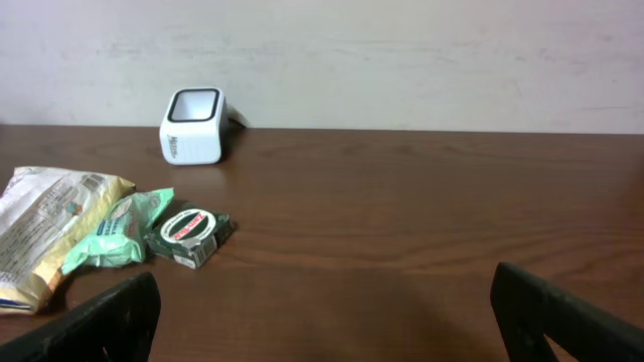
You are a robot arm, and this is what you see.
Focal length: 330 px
Query: Comparing closeness to the camera, which of these claims is a mistake: the white barcode scanner is nearer or the teal packet seen at x=111, y=247 is nearer?
Result: the white barcode scanner is nearer
Query: Would the white barcode scanner need a longer hook than the teal packet seen at x=111, y=247 to pull it in to the camera?
Result: yes
Query: Should a hand pushing the teal packet seen at x=111, y=247 toward the gripper rest on its left side, camera's view?
Result: yes
Query: To tap the teal packet seen at x=111, y=247 on the edge nearest to the gripper, which edge should the gripper aim for, left or right as seen by the camera?
Result: right
Query: Would the white barcode scanner survive a crop that discards everything to the left of the gripper?
Result: no
